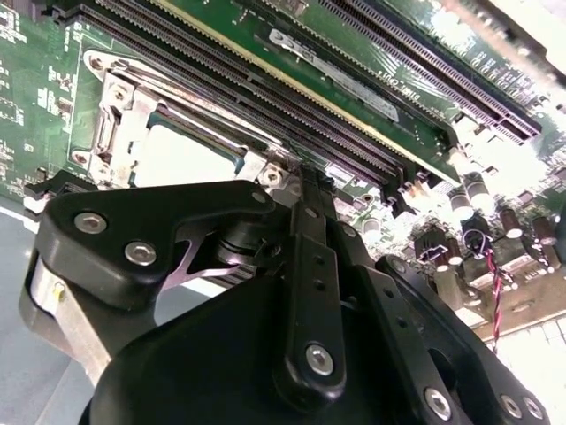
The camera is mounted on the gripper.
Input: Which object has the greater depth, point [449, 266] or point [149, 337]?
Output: point [449, 266]
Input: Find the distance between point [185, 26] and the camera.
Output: 11.8cm
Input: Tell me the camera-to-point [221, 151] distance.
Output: 14.9cm
